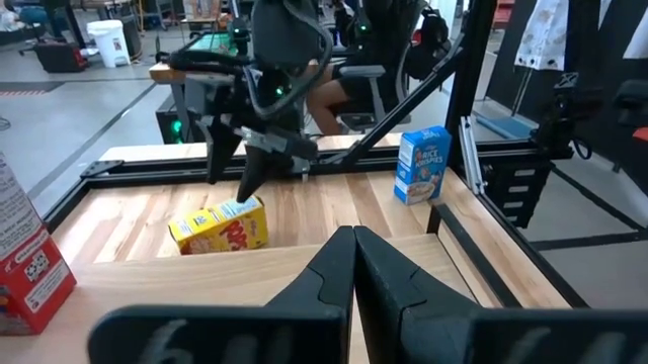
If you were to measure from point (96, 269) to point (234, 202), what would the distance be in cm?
20.6

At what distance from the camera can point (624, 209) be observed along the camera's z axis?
6.875ft

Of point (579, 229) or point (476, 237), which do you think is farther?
point (579, 229)

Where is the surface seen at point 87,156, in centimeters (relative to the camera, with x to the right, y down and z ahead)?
(-185.4, -22.2, 252.4)

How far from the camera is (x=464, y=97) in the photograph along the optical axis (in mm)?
622

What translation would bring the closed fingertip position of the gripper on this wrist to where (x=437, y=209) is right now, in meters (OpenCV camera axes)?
(0.084, 0.002, 0.168)

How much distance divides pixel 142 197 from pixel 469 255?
0.580 m

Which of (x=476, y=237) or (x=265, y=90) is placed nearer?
(x=265, y=90)

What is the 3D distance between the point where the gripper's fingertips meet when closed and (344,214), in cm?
45.3

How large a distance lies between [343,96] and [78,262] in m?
1.495

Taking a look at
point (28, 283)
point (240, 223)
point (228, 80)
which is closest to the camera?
point (28, 283)

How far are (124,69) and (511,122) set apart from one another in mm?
4934

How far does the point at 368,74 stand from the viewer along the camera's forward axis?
1686mm

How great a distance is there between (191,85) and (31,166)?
2.899m

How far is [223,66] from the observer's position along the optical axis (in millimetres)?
362

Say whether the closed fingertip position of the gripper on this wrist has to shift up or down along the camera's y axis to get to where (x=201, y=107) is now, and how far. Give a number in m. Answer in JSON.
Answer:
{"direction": "up", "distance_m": 0.098}

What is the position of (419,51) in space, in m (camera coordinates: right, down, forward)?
(0.569, -0.814, 1.988)

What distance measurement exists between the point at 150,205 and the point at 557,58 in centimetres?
340.5

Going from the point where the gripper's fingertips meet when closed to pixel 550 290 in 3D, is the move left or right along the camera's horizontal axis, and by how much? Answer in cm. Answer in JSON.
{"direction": "right", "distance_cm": 28.2}

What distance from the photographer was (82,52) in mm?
4428

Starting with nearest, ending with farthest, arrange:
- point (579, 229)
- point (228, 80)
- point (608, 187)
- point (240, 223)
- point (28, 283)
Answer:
point (28, 283) < point (228, 80) < point (240, 223) < point (579, 229) < point (608, 187)

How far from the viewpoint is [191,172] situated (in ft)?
2.165

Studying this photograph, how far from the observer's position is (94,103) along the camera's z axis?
3.451 meters

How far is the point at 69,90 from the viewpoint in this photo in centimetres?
383.2

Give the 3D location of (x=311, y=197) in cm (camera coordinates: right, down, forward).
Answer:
(-2.7, 2.4, 60.5)

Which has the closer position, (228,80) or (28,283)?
(28,283)

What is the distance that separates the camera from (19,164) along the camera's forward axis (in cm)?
242.9
